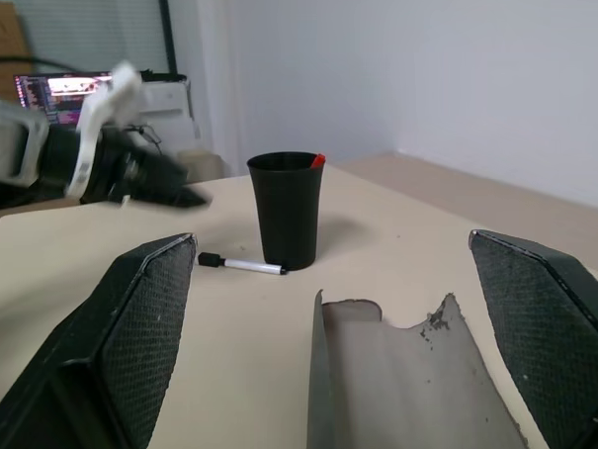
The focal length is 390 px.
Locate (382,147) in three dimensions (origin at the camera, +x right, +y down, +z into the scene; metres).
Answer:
(0.187, -0.173, 0.881)

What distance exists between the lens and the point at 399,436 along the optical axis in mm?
234

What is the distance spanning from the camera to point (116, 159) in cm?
31.6

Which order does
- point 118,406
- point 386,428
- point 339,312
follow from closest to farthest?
point 118,406, point 386,428, point 339,312

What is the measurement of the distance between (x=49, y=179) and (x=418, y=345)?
31.8 cm

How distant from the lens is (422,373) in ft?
0.922

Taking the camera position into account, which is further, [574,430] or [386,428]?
[386,428]

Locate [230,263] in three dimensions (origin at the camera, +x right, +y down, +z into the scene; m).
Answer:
(-0.076, 0.044, 0.437)

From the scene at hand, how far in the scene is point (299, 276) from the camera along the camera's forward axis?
416 millimetres

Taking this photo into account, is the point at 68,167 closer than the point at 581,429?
No

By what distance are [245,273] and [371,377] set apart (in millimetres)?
190

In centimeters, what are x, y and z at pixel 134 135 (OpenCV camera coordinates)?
(-14.2, -7.7, 33.5)

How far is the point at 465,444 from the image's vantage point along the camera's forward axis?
0.227 meters

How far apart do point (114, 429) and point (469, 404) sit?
9.90 inches

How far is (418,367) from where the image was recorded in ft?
0.943

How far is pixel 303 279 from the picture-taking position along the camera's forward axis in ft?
1.343

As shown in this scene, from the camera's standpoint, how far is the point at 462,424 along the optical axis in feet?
0.787

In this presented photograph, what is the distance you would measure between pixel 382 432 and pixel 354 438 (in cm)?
1.8

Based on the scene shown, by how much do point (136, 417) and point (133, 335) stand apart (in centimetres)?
1.4

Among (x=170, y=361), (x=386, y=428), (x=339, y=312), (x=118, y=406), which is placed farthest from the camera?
(x=339, y=312)

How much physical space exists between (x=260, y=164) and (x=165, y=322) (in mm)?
358

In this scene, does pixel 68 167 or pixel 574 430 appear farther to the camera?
pixel 68 167

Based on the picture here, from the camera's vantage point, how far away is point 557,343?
68 millimetres
